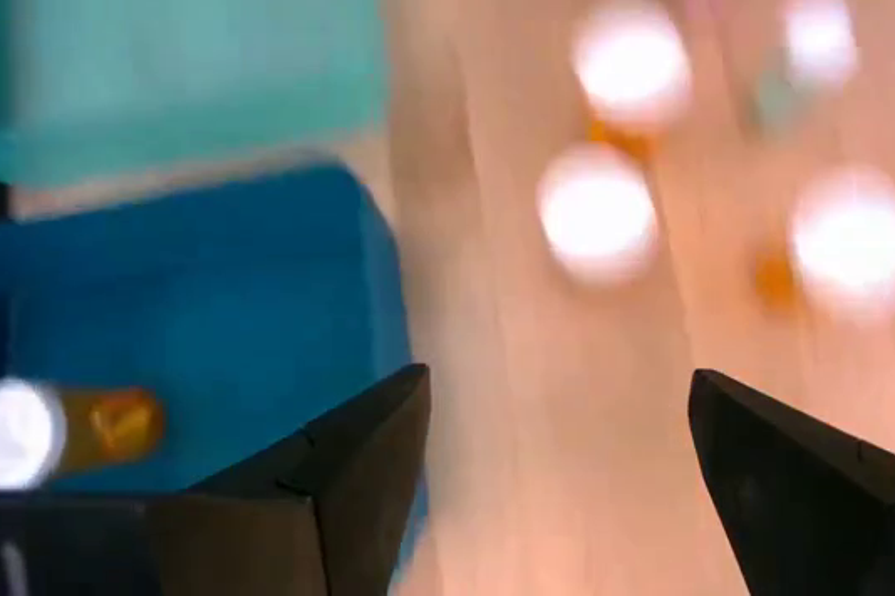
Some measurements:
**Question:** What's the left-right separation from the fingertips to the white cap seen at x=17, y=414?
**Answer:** left by 22.4 cm

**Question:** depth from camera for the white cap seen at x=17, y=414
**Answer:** 23.2 cm

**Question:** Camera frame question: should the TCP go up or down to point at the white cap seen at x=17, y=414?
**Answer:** down

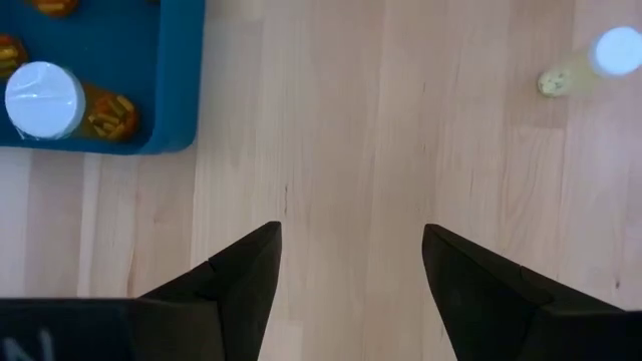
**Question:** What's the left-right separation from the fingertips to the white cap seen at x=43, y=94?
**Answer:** left by 17.9 cm

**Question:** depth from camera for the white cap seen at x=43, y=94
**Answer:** 19.3 cm

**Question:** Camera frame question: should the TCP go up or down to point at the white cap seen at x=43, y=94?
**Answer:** up

